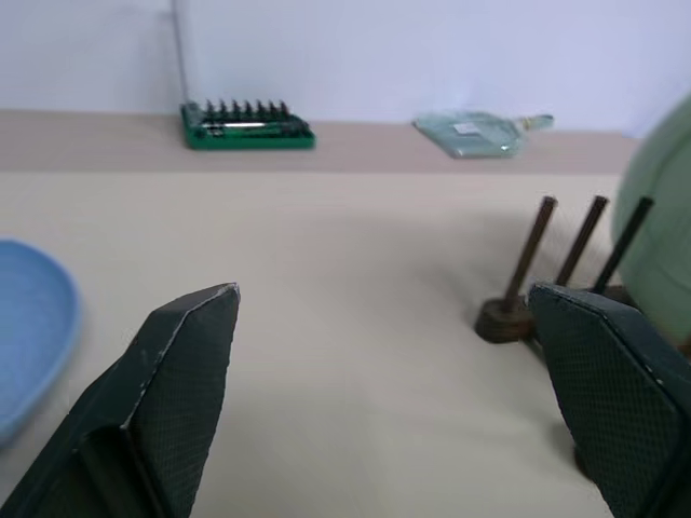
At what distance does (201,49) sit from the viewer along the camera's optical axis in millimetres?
510

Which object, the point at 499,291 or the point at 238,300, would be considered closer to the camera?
the point at 238,300

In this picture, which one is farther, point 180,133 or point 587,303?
point 180,133

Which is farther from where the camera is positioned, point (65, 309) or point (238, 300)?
point (65, 309)

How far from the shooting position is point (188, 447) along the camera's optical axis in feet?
0.23

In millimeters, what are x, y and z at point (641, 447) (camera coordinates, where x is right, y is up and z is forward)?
(45, -28, 64)

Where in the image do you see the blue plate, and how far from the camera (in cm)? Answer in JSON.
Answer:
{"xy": [27, 336], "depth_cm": 19.5}

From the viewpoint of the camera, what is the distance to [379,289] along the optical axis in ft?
0.94

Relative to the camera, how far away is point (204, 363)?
7.9 cm

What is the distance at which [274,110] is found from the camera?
54.0 cm

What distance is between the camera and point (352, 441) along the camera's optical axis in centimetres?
18.4

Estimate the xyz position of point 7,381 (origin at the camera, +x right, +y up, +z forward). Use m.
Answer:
(-0.140, -0.050, 0.173)

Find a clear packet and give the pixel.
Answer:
(475, 131)

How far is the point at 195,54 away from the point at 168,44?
0.03m

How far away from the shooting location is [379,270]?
0.30 metres

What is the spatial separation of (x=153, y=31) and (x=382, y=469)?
521 mm

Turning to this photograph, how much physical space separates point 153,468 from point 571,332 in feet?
0.25

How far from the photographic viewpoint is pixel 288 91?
57.2cm
